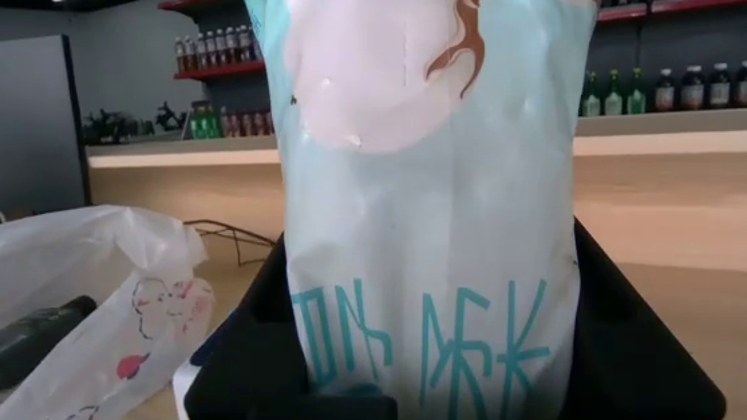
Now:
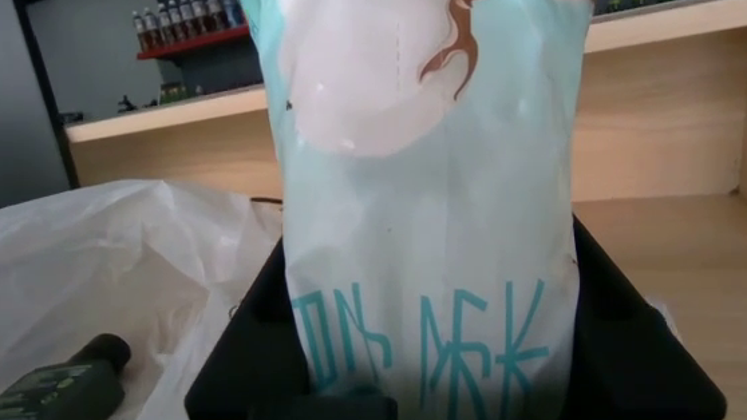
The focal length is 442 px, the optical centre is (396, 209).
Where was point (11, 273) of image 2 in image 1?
[29, 252]
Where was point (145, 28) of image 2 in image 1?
[184, 53]
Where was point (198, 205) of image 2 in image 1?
[139, 226]
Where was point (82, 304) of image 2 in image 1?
[67, 276]
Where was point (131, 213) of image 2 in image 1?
[100, 226]
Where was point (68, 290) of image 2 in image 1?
[61, 267]
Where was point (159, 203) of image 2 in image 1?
[117, 222]
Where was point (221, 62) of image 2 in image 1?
[245, 87]
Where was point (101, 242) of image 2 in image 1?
[82, 241]
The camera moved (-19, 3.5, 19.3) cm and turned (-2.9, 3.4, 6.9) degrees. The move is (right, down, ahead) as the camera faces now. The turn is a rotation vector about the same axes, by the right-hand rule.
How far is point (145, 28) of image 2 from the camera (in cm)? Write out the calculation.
In image 1: (184, 53)
Lens distortion: small
Corrected for the turn = (184, 53) rotated by (2.9, -3.4, -6.9) degrees = (127, 52)
Parallax in y = 52 - 28 = 24 px
Pixels from centre = 52 - 209 = -157 px
Depth = (focal length * move down - pixels from centre * move ahead) / parallax = (442 * 3.5 - (-157) * 19.3) / 24 = (1547 - (-3030.1)) / 24 = 4577.1 / 24 = 190.7 cm
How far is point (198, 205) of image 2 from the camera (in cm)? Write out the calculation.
In image 1: (139, 226)
Lens distortion: small
Corrected for the turn = (139, 226) rotated by (2.9, -3.4, -6.9) degrees = (106, 237)
Parallax in x = 106 - 198 = -92 px
Pixels from centre = 106 - 396 = -290 px
Depth = (focal length * move right - pixels from centre * move ahead) / parallax = (442 * (-19) - (-290) * 19.3) / (-92) = (-8398 - (-5597)) / (-92) = -2801 / (-92) = 30.4 cm
